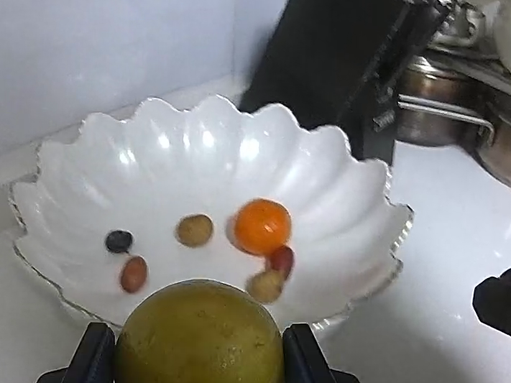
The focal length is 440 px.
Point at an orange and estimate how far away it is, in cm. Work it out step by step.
Pixel: (264, 220)
Endpoints: (234, 221), (290, 233)
Span in pixels = √((290 − 234)² + (233 − 221)²) = 57 px
Actual span ≈ 4.3 cm
Depth = focal length × actual span ÷ span in pixels = 440 × 4.3 ÷ 57 = 33.2 cm
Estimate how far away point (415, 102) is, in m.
0.458
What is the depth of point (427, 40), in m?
0.335
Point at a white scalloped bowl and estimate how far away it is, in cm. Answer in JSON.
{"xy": [136, 175], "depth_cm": 39.3}
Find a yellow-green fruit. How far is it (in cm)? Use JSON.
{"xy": [200, 350], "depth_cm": 10.0}
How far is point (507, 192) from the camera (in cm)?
44.3
